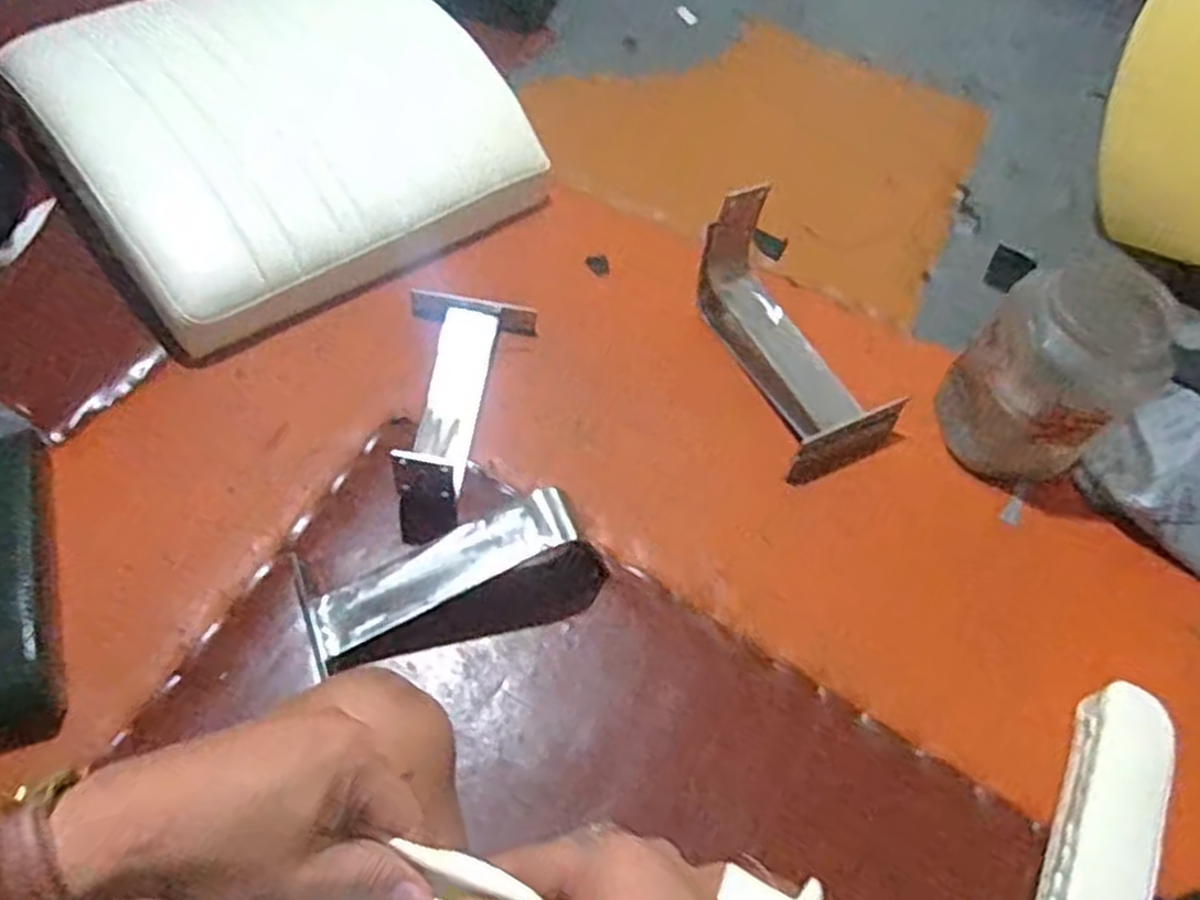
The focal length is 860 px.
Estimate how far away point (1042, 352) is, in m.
0.832
